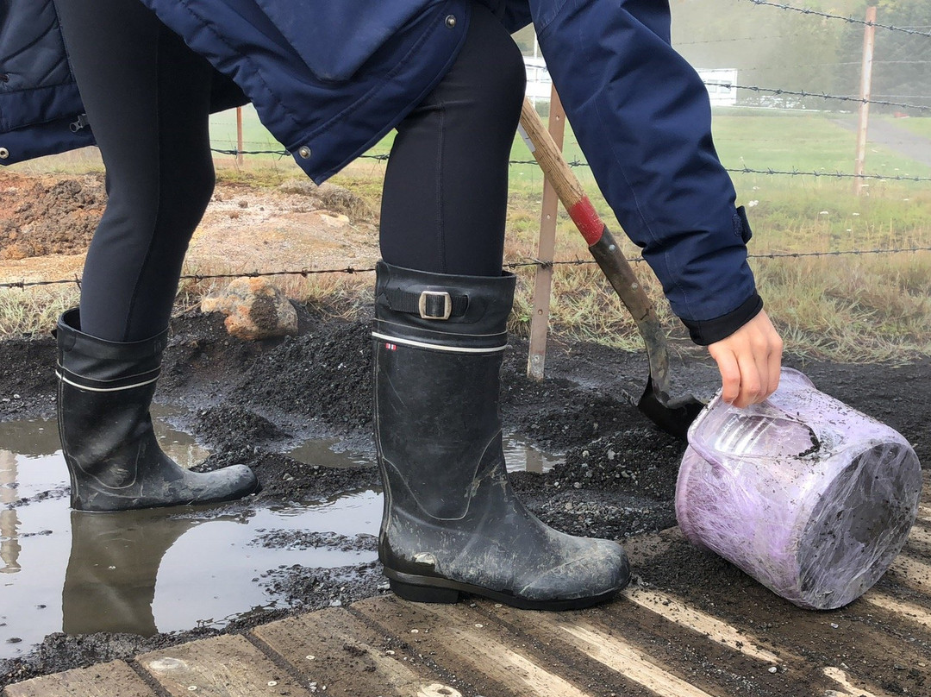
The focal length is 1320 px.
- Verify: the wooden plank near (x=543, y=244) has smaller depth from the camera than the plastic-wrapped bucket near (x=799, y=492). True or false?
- false
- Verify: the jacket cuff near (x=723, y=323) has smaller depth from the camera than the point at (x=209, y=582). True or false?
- true
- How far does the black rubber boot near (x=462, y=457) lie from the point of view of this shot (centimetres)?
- 141.9 cm
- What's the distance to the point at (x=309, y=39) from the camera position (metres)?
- 1.265 m
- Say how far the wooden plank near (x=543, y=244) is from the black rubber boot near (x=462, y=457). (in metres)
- 1.259 m
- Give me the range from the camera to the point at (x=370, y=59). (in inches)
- 50.3 in
